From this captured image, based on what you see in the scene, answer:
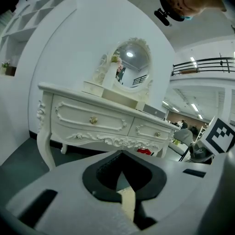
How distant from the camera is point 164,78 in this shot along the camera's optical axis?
2.482 ft

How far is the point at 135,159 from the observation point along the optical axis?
7.8 cm

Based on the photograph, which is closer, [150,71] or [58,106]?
[58,106]

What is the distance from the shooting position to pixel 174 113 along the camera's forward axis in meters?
5.008

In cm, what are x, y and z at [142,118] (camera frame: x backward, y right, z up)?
(-36.0, 13.3, -0.6)

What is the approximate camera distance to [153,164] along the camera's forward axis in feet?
0.210

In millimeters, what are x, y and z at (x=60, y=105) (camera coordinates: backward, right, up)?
(-225, -223, 46)

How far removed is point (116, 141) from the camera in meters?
0.366

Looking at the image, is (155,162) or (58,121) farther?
(58,121)

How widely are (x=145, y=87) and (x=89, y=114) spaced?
707mm

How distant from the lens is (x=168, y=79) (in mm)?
780

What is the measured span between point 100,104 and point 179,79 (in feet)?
11.342

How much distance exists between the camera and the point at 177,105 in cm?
404.8

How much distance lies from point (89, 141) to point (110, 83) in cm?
47.9

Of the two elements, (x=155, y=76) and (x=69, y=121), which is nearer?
(x=69, y=121)

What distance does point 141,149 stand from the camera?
0.827 metres

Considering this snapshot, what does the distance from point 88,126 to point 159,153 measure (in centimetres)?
65.8
